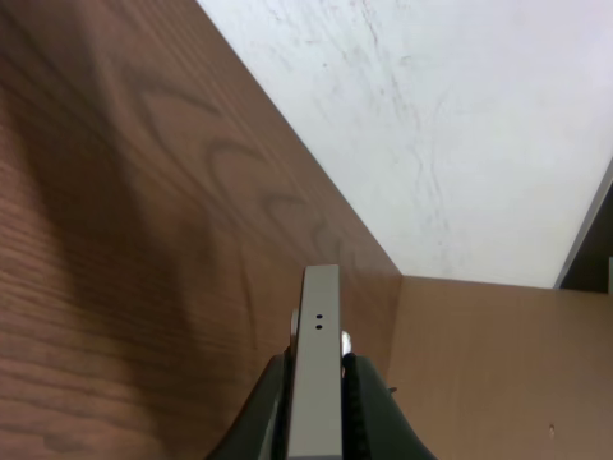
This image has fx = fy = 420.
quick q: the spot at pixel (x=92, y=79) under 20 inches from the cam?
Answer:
yep
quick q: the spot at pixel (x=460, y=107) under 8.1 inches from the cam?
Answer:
nope
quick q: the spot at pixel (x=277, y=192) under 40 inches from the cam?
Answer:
yep
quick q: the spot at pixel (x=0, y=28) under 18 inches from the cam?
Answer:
yep
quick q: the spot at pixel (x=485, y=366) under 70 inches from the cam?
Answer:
yep
